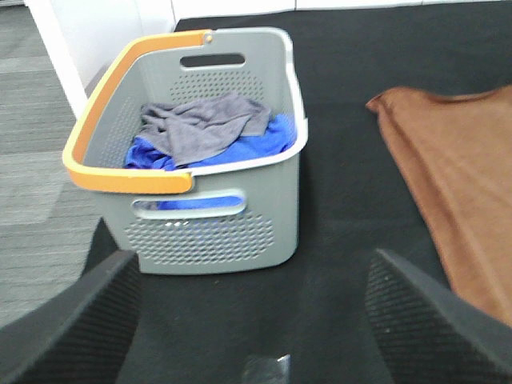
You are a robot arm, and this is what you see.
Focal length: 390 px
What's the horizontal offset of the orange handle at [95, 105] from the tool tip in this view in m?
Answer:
Left: 0.195 meters
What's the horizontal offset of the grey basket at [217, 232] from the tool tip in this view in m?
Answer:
Left: 0.038 meters
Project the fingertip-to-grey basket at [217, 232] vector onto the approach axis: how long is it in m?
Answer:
~0.298 meters
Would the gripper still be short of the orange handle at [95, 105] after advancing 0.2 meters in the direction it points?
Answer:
Yes
